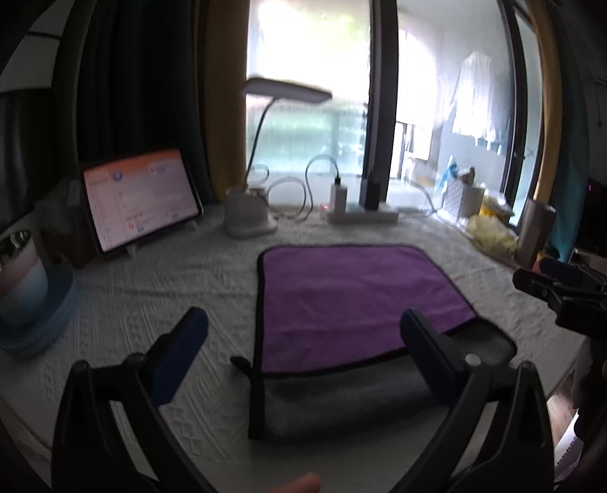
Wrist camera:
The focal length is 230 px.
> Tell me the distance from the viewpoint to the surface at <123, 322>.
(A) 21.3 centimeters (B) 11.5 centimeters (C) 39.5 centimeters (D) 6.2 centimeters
A
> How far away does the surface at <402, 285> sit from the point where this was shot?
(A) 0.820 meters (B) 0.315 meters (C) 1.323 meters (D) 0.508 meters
B
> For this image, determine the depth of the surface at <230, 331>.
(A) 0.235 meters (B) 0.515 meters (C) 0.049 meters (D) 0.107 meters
A
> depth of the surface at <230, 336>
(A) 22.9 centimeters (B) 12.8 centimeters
A
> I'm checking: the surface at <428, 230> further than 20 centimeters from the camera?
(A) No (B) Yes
B
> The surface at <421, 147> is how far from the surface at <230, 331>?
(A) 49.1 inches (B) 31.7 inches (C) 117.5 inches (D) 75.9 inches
B
